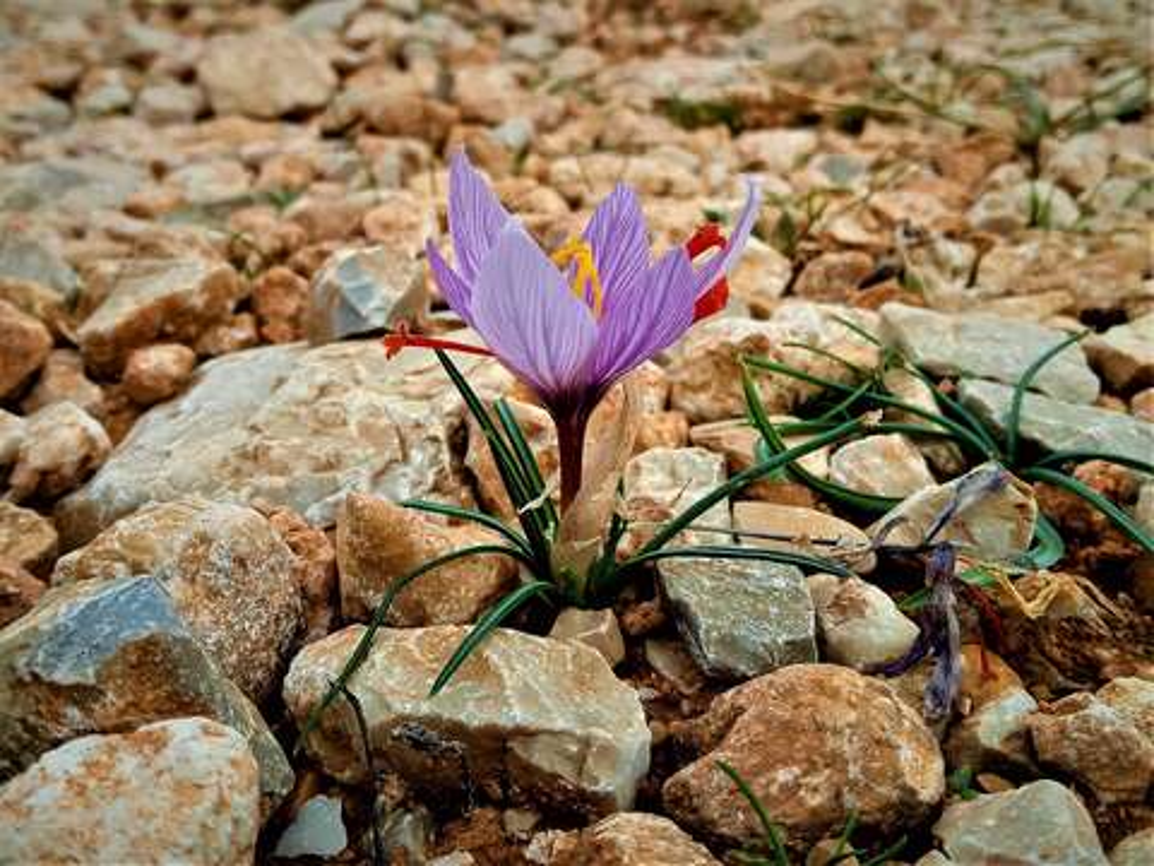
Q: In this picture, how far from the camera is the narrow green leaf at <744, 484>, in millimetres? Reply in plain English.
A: Looks like 332 millimeters.
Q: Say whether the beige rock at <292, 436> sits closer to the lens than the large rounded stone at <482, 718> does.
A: nope
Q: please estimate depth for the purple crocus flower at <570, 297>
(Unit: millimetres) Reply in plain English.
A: Around 294 millimeters.
